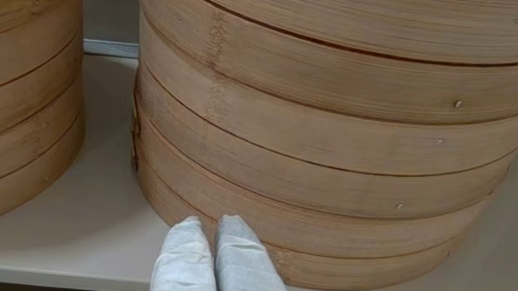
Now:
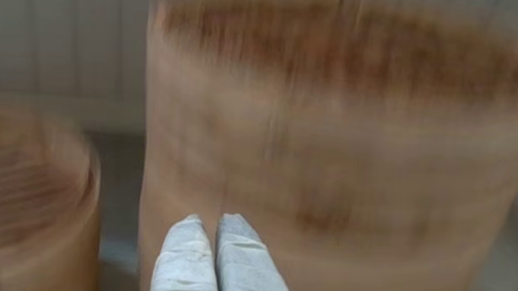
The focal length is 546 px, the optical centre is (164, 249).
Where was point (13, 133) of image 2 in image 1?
out of view
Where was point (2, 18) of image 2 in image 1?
out of view
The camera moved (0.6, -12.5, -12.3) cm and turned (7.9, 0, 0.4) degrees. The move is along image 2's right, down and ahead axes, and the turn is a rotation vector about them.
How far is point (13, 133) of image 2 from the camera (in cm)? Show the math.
Match in image 1: out of view, so can't triangulate
Estimated depth: about 51.7 cm
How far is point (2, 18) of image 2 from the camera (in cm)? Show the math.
Match in image 1: out of view, so can't triangulate
Estimated depth: about 77.2 cm
